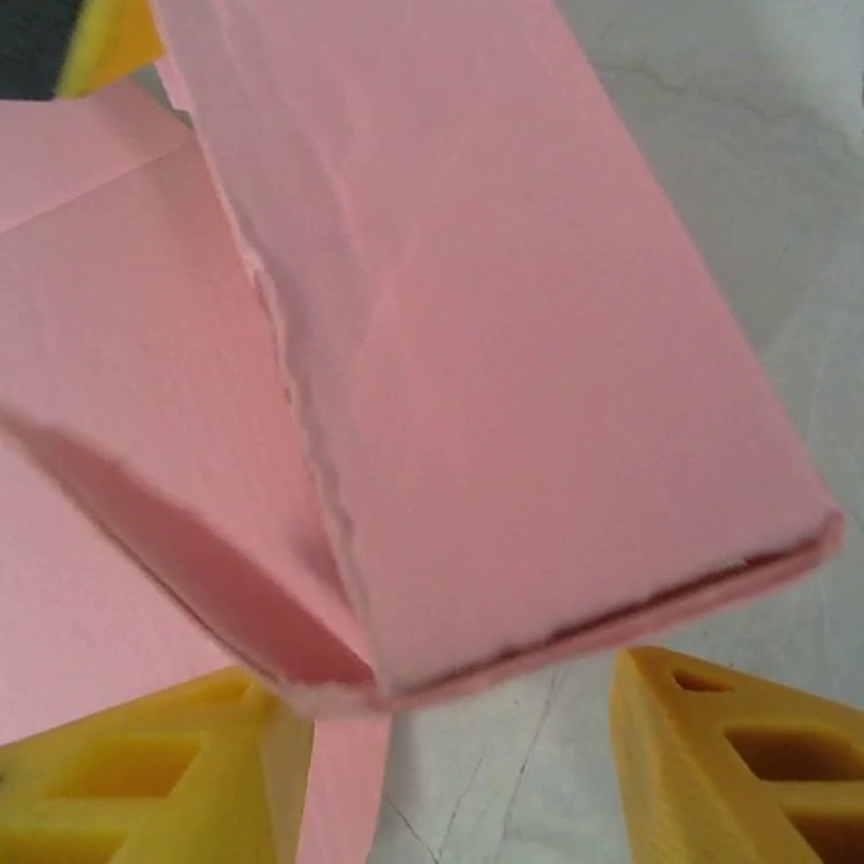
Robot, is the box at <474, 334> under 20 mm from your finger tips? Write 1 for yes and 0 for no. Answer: 0
